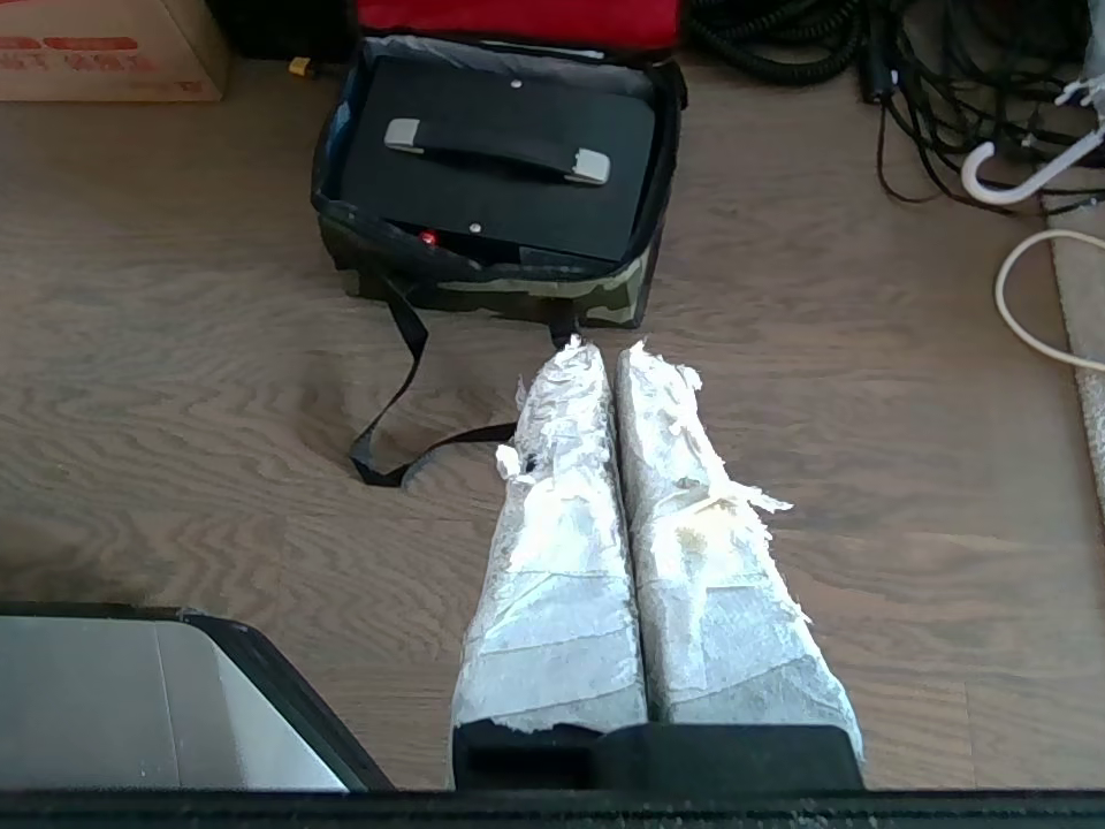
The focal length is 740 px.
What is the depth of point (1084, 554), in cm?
68.0
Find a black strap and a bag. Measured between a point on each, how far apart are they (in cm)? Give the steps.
Black strap: at (390, 479), depth ≈ 70.1 cm
Bag: at (482, 199), depth ≈ 62.9 cm
Difference across the image ≈ 26.2 cm
Depth difference = 70.1 - 62.9 = 7.2 cm
Straight-line distance = √(difference across the image² + depth difference²) = √(26.2² + 7.2²) = 27.2 cm
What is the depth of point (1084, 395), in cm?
71.2
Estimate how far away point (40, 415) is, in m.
0.737
